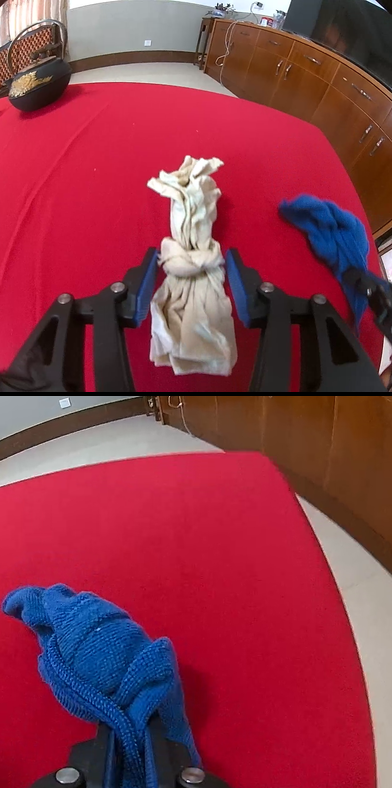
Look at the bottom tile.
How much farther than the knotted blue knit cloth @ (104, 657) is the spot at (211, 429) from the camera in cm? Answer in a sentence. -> The depth of the spot at (211, 429) minus the depth of the knotted blue knit cloth @ (104, 657) comes out to 144.4 centimeters.
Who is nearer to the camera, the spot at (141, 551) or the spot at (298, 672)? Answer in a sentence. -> Looking at the spot at (141, 551) and the spot at (298, 672), the camera sits closer to the spot at (298, 672).
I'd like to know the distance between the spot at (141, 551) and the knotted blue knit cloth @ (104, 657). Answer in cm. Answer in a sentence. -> The distance from the spot at (141, 551) to the knotted blue knit cloth @ (104, 657) is 12.1 centimeters.
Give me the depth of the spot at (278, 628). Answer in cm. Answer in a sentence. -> Measured from the camera, the spot at (278, 628) is 16.3 centimeters away.
